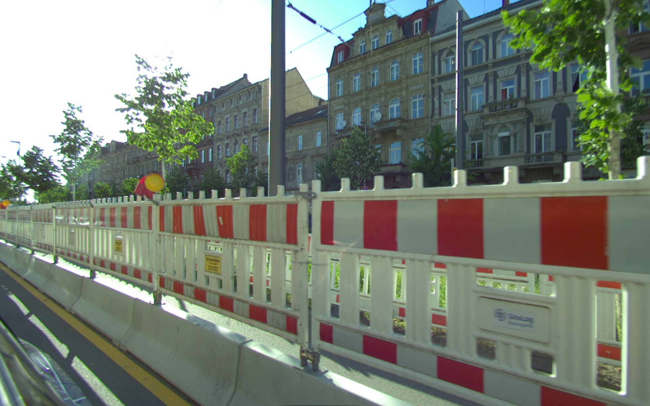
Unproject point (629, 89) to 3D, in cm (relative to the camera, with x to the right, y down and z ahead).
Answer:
(291, -103, 318)

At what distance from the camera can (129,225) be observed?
415 centimetres

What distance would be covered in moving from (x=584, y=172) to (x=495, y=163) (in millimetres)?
5342

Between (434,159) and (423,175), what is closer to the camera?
(423,175)

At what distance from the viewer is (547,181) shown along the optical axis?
24.3 m

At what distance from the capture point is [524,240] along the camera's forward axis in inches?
436

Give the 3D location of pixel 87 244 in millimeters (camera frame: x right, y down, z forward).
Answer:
(-3444, 608, 4994)

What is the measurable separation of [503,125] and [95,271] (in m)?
26.3

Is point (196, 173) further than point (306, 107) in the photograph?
Yes

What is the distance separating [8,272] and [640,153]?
17.5 m

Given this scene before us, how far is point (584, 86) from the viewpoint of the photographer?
10.9 feet

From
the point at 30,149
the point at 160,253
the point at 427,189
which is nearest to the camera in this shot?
the point at 160,253

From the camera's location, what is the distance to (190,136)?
9991 mm

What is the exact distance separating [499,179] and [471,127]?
4735mm

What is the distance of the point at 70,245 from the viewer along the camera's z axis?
5670 mm

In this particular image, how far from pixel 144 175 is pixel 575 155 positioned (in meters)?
74.0

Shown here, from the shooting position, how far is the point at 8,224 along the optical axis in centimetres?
1037

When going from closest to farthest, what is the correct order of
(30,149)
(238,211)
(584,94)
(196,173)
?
(238,211)
(584,94)
(30,149)
(196,173)

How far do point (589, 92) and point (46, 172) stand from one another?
28.8m

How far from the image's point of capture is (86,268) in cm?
879

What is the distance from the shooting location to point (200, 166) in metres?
56.5

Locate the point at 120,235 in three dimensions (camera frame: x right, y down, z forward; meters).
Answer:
(-6.05, 1.00, 10.21)

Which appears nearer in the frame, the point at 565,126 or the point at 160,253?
the point at 160,253
